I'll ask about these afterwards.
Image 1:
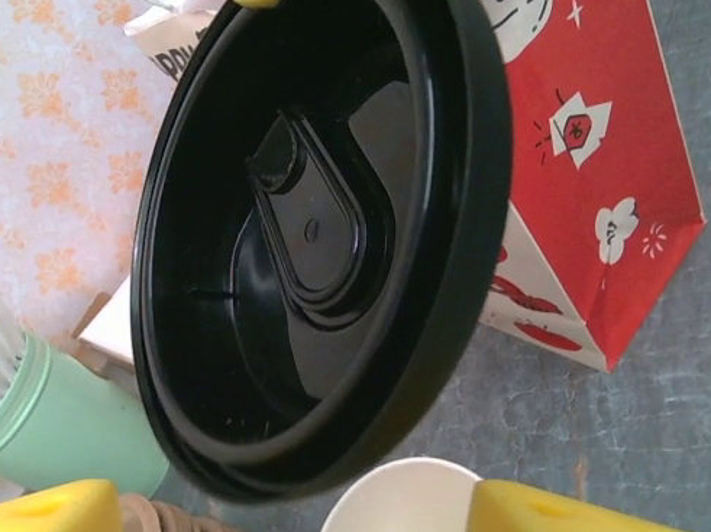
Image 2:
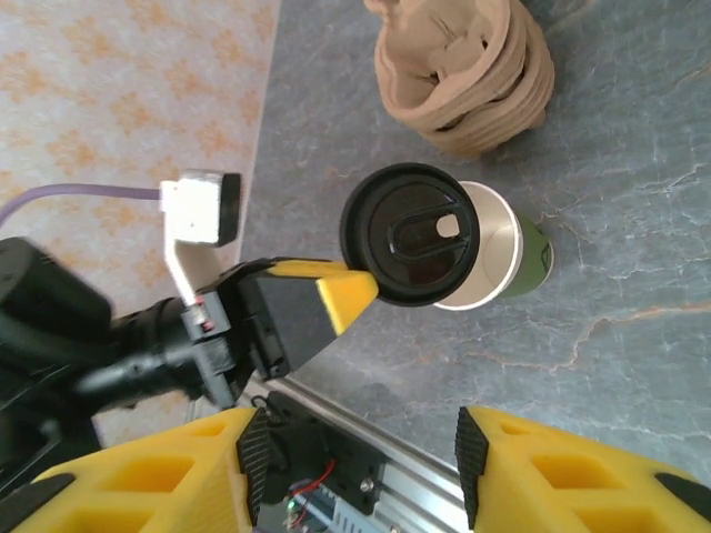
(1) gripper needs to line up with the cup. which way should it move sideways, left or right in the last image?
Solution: right
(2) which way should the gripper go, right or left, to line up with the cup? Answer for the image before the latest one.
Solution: left
